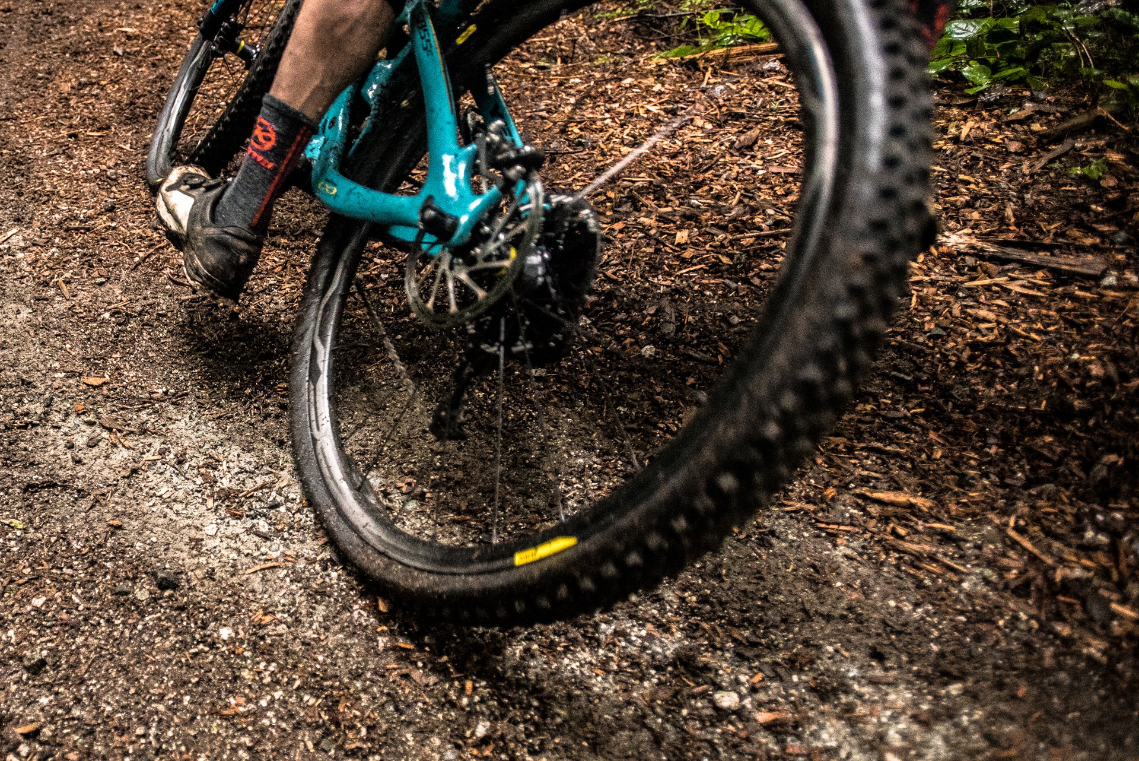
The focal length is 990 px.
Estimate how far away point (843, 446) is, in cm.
111.2
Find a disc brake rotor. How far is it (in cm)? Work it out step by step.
Location: (484, 252)
Opposite edges: (429, 324), (530, 172)
Size in the image = √((530 − 429)² + (324 − 172)²) = 182 px
True size ≈ 17.9 cm
Distance = focal length × true size / size in the image = 990 × 17.9 / 182 = 97.4 cm
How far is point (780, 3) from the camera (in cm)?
77.5
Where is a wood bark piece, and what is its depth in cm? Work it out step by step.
Location: (1031, 257)
Opposite edges: (944, 240), (1106, 270)
Size in the image = √((1106 − 944)² + (270 − 240)²) = 165 px
True size ≈ 19.7 cm
Distance = focal length × true size / size in the image = 990 × 19.7 / 165 = 118.2 cm
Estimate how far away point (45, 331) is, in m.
1.413
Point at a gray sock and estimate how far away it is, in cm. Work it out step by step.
Location: (266, 165)
Opposite edges: (237, 225), (292, 107)
Size in the image = √((292 − 237)² + (225 − 107)²) = 130 px
True size ≈ 15.2 cm
Distance = focal length × true size / size in the image = 990 × 15.2 / 130 = 115.8 cm
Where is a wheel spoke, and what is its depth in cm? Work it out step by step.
Location: (498, 431)
Opposite edges: (493, 542), (502, 319)
Size in the image = √((502 − 493)² + (542 − 319)²) = 223 px
True size ≈ 24.2 cm
Distance = focal length × true size / size in the image = 990 × 24.2 / 223 = 107.4 cm
